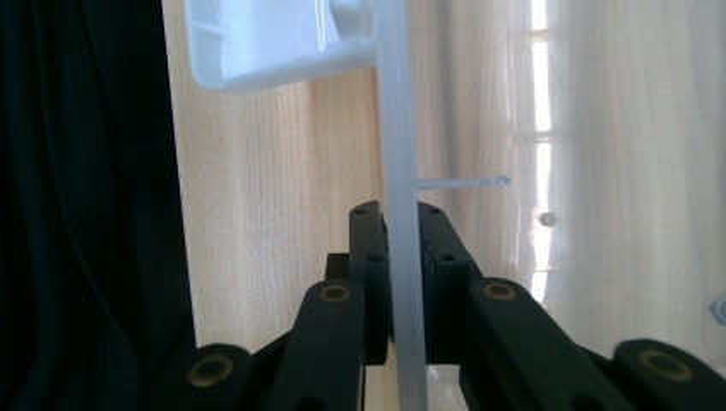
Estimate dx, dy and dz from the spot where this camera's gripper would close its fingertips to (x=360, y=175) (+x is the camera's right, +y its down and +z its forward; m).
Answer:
(-0.010, -0.019, 0.047)

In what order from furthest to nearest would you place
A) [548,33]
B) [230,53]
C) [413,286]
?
[548,33]
[230,53]
[413,286]

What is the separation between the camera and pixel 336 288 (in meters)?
0.072

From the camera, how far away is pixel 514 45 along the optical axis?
155mm

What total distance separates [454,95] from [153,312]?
0.183m

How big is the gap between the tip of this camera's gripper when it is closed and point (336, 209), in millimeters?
52

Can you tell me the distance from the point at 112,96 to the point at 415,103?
134 mm

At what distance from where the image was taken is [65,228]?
0.527 ft

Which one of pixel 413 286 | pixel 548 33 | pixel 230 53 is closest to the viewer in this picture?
pixel 413 286

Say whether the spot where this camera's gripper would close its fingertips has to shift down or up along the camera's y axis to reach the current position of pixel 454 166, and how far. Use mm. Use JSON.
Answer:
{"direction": "up", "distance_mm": 23}

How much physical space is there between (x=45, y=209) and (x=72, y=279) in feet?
0.112

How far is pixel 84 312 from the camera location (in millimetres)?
176

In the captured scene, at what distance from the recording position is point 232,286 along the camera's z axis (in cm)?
16.2

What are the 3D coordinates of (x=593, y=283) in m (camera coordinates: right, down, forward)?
(0.102, 0.035, 0.164)

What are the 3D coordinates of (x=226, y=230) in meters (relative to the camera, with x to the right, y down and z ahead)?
(-0.058, 0.011, 0.160)

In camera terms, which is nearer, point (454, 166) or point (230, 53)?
point (230, 53)

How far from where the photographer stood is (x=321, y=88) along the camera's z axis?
15.6 cm

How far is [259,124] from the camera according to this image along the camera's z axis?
6.17 inches

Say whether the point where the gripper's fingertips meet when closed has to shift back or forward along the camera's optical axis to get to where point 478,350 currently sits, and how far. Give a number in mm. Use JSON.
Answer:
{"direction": "back", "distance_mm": 43}

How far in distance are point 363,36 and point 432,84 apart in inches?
3.68

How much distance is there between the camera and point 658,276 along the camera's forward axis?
164 mm

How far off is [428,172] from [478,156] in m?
0.022

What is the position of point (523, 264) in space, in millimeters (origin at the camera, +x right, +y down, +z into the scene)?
(71, 26, 163)

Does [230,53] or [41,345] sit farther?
[41,345]

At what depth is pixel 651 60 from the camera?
15.6 cm

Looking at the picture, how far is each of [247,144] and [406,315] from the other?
0.120 metres
